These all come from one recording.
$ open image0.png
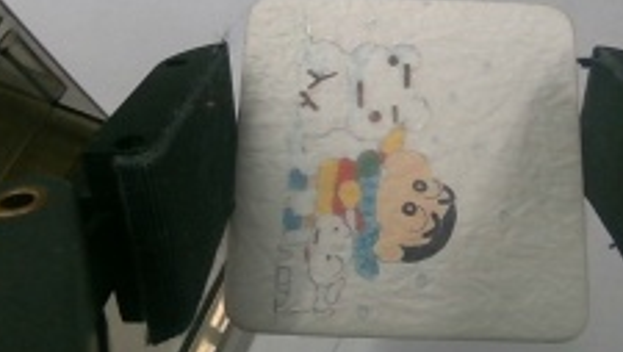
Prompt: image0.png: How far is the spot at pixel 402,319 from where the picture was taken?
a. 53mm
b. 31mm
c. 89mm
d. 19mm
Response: c

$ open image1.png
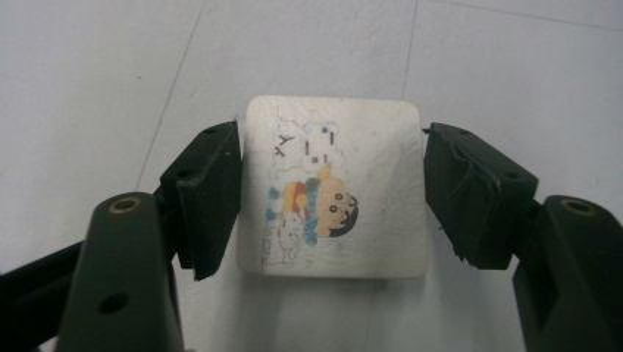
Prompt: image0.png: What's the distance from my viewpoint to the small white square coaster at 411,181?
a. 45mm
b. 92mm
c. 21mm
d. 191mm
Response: b

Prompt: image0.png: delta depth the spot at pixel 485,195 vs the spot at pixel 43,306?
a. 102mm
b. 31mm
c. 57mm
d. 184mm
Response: b

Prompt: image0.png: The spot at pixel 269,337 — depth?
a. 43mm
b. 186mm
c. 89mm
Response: b

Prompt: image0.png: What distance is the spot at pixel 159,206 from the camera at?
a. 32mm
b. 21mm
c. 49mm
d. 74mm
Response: d

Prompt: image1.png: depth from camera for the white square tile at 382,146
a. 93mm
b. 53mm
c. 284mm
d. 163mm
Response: a

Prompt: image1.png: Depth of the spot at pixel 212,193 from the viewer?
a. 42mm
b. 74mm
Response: b

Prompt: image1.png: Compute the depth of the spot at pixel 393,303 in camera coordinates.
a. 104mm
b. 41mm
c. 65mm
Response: a

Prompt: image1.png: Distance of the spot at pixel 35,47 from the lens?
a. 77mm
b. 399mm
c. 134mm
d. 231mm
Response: c

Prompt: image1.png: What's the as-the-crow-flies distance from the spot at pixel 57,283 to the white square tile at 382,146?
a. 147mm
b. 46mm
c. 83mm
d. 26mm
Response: c

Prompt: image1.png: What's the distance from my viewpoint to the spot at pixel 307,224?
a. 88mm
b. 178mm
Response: a

